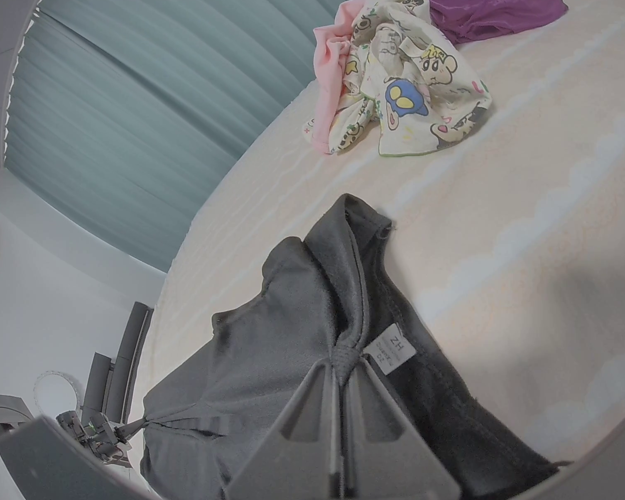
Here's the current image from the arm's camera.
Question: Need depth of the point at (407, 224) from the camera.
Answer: 130 mm.

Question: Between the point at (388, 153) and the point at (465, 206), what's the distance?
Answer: 94 mm.

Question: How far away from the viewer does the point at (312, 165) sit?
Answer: 286 mm.

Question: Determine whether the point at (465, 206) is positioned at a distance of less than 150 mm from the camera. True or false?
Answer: True.

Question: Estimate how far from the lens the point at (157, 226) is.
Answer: 1865 mm.

